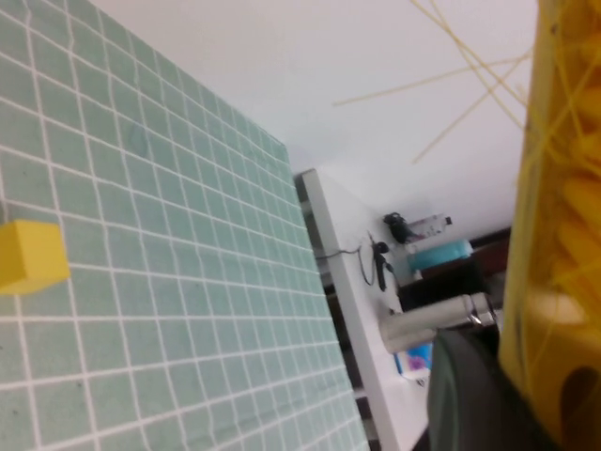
- For pixel <312, 197> and pixel <269, 36>, how much farther from the camera is the first? Tell me briefly.
- Looks like 361 mm.
- depth from camera for pixel <243, 48>
Tell me briefly.
- About 677 mm from the camera.
- Work out how far pixel <337, 280> is from the camera's viewpoint. Answer in a sentence.
- The depth is 981 mm.
- Find the real distance, not the image one, between pixel <269, 36> and pixel <372, 381>. Tell me briefly.
- Close to 555 mm.
- Q: distance between pixel <330, 268> and pixel <312, 197>? Tell me briefly.
- Around 135 mm, point to point.
- Tell me how far into the scene pixel <372, 381> sits, measured from the camera. Answer in a sentence.
- Pixel <372, 381> sits about 917 mm away.
- Depth of pixel <350, 315> from the viewer? Answer in a sentence.
- Its depth is about 957 mm.
